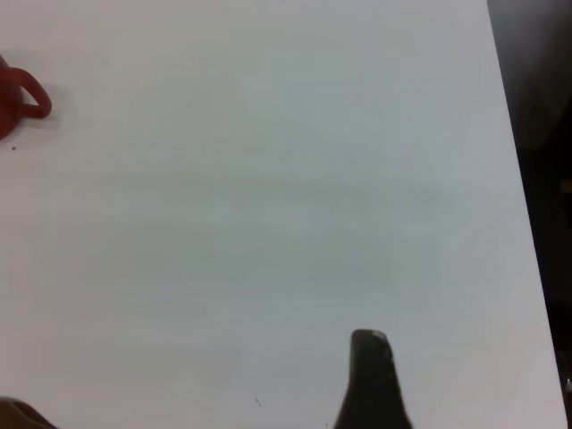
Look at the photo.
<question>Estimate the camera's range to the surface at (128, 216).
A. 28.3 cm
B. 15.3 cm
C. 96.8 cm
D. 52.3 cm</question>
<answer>D</answer>
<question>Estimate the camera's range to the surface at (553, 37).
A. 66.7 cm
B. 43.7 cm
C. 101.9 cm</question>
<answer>C</answer>
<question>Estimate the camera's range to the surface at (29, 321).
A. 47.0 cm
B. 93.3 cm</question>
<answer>A</answer>
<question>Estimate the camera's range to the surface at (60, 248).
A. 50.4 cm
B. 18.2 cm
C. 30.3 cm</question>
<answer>A</answer>
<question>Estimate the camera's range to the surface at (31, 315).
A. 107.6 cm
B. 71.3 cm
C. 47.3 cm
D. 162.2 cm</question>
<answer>C</answer>
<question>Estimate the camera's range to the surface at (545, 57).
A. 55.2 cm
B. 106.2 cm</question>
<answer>B</answer>
